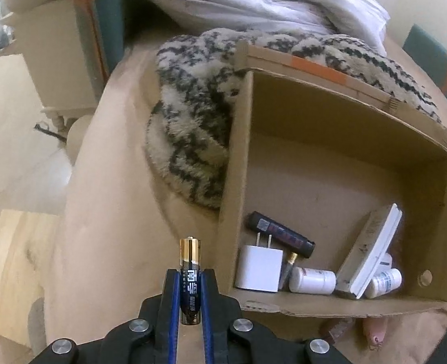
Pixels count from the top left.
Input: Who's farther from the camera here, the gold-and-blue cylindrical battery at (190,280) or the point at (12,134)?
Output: The point at (12,134).
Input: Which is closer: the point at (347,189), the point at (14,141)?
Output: The point at (347,189).
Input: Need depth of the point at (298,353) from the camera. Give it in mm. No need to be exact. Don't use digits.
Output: Sixty-four millimetres.
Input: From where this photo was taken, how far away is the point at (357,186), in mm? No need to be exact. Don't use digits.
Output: Three hundred one millimetres.
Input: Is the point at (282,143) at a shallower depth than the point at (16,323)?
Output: Yes.
